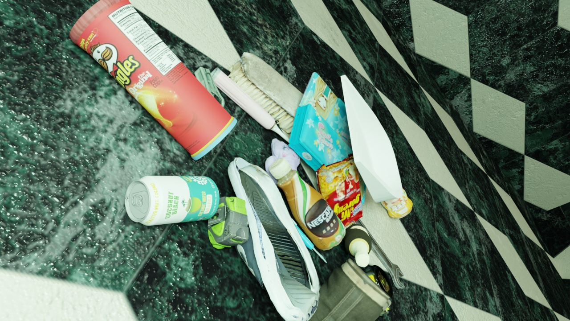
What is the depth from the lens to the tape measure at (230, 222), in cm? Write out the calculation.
Edges: (228, 196), (228, 247)
Actual size parallel to the image plane ≈ 6.4 cm
Apparent size = 247 - 196 = 51 px
Focal length ≈ 410 px
Depth = focal length · actual size / apparent size = 410 · 6.4 / 51 = 51.5 cm
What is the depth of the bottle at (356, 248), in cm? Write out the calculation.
Edges: (358, 224), (359, 266)
Actual size parallel to the image plane ≈ 6.9 cm
Apparent size = √((359 - 358)² + (266 - 224)²) = 42 px
Depth = focal length · actual size / apparent size = 410 · 6.9 / 42 = 67.4 cm
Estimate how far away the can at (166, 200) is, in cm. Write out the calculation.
Edges: (125, 200), (219, 200)
Actual size parallel to the image plane ≈ 11.0 cm
Apparent size = 219 - 125 = 94 px
Depth = focal length · actual size / apparent size = 410 · 11.0 / 94 = 48.0 cm
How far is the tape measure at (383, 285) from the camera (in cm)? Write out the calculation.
Edges: (370, 265), (388, 313)
Actual size parallel to the image plane ≈ 9.1 cm
Apparent size = √((388 - 370)² + (313 - 265)²) = 51 px
Depth = focal length · actual size / apparent size = 410 · 9.1 / 51 = 73.2 cm
